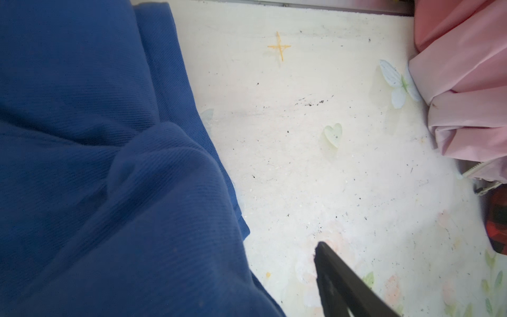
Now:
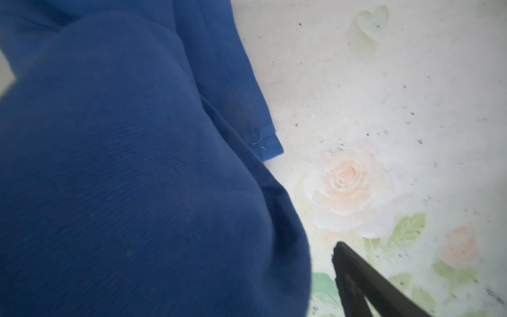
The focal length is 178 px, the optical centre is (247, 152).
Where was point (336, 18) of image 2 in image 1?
[312, 129]
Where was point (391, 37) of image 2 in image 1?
[344, 145]
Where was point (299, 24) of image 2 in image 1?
[287, 131]
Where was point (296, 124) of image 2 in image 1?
[288, 215]
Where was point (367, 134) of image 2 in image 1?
[336, 216]
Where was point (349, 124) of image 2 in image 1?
[324, 210]
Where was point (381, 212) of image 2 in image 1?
hidden
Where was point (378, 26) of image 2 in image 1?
[336, 137]
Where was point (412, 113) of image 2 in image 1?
[359, 198]
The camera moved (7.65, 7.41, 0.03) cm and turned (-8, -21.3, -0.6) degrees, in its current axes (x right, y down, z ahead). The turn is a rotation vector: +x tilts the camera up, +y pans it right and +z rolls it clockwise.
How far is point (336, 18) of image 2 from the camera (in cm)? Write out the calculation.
Same point in image 1: (312, 129)
Lens distortion: small, but non-square pixels can throw off triangulation
Depth by eye ≈ 18.9 cm
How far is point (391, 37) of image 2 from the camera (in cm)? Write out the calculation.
Same point in image 1: (344, 145)
Lens distortion: small, but non-square pixels can throw off triangulation
Depth by eye ≈ 18.9 cm
